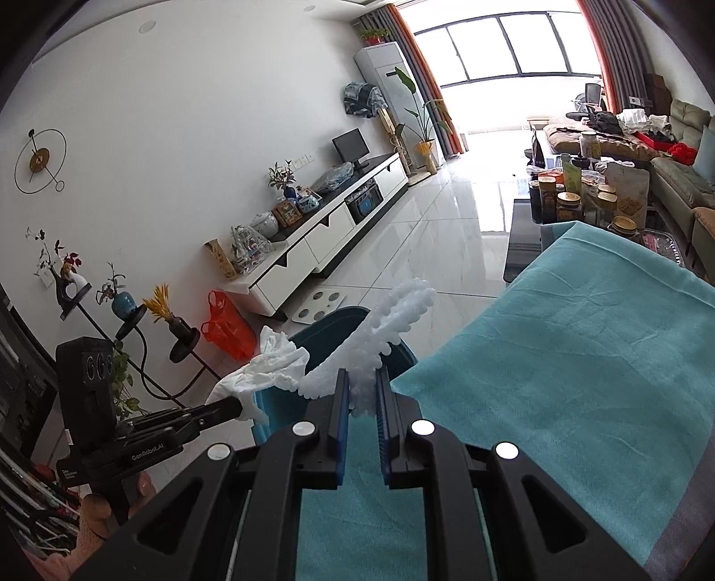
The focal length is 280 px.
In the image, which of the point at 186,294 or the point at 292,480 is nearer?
the point at 292,480

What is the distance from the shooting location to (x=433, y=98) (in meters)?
2.44

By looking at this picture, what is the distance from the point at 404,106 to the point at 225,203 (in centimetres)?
218.6

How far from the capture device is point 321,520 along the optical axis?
133 millimetres

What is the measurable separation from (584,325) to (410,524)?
18.0 centimetres

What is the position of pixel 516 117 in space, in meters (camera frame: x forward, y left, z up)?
(2.900, -2.378, 2.914)

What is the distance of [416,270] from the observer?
5.084 feet

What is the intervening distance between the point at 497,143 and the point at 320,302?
3229mm

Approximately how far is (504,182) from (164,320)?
2782 mm

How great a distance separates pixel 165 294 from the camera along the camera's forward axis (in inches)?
47.97

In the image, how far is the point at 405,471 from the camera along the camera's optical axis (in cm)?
6.3

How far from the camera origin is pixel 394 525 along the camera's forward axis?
0.390 feet

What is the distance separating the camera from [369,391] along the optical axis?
4.43 inches

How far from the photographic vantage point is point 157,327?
50.81 inches

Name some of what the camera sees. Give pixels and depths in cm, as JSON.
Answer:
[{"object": "low white cabinet", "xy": [330, 232], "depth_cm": 184.1}]

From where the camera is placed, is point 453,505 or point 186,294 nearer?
point 453,505

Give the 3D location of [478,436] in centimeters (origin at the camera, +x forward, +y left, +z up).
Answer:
(14.2, -7.1, -7.7)

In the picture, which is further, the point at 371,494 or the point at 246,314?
the point at 246,314
